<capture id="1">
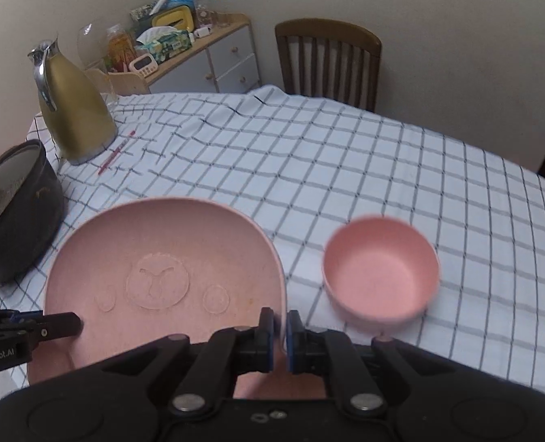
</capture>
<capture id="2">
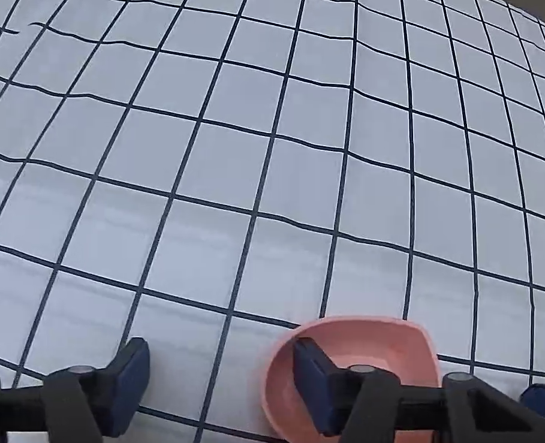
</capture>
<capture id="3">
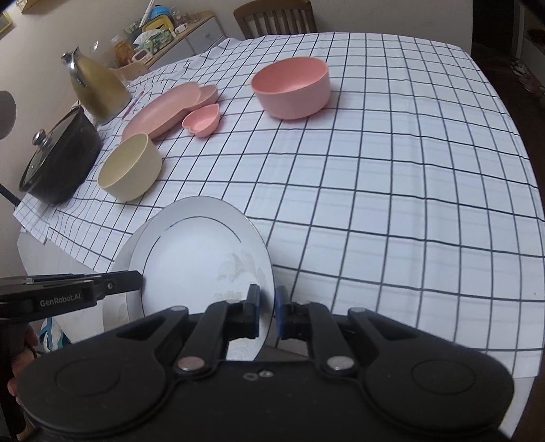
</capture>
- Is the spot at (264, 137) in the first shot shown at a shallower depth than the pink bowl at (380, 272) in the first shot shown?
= No
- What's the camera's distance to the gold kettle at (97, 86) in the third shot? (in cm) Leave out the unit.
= 53.4
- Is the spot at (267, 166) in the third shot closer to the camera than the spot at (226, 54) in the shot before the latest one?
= No
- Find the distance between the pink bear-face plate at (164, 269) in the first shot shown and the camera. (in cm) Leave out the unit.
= 19.9
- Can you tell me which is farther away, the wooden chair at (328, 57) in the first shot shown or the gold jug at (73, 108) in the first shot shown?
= wooden chair
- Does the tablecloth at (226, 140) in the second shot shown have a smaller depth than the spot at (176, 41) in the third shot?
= Yes
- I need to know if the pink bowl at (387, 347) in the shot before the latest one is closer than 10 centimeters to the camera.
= No
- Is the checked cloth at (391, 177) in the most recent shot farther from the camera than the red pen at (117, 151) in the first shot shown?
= No
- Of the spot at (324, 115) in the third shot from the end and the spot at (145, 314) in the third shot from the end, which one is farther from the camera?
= spot at (324, 115) in the third shot from the end
